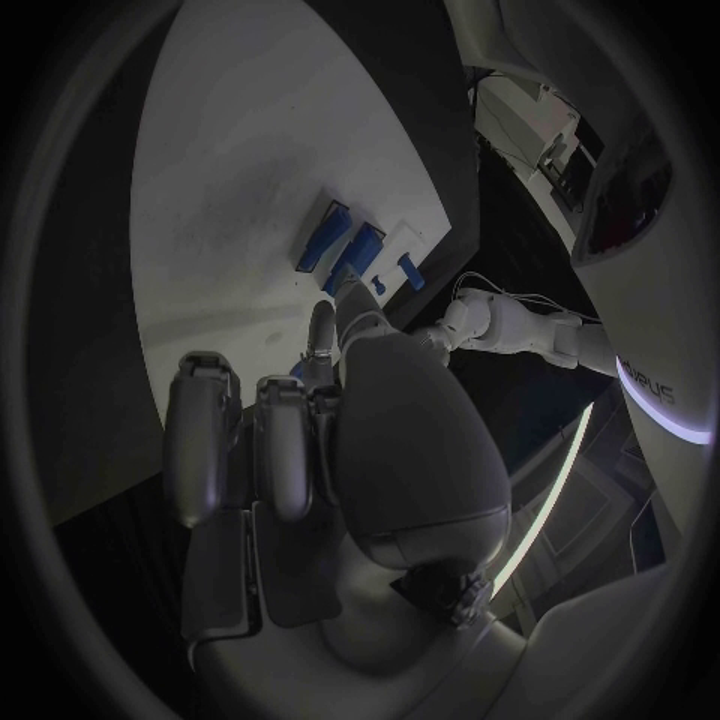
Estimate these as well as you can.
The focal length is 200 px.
The vector from pixel [341, 174] to the blue blocks at [326, 231] has a length of 1.4 inches.
From the viewpoint of this photo, pixel [507, 239] is 35.6 inches away.
The 3D distance between pixel [236, 291] and pixel [354, 203] comes to 4.5 inches.
The camera is separated from pixel [341, 174] by 4.9 inches.
The offset in depth of the blue blocks at [326, 231] relative to pixel [264, 158] is 2.0 inches.
Pixel [236, 291] appears at a camera distance of 5.7 inches.
The distance from the camera to pixel [354, 203] exceeds that to pixel [308, 201] by 1.1 inches.
Measured point to point, pixel [507, 239] and pixel [264, 158] are 52.6 inches apart.
